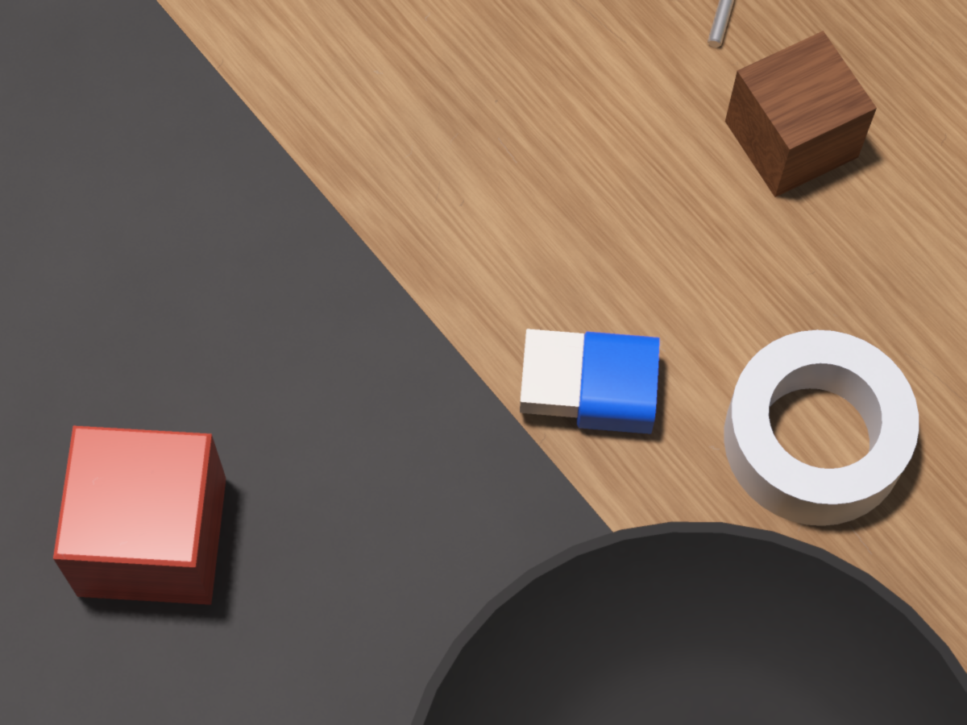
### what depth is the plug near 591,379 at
22.2 inches

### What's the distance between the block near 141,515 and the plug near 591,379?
5.2 inches

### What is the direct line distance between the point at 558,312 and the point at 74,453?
5.9 inches

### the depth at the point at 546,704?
21.1 inches

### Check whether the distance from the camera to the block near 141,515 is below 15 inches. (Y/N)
N

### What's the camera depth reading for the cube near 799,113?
22.9 inches

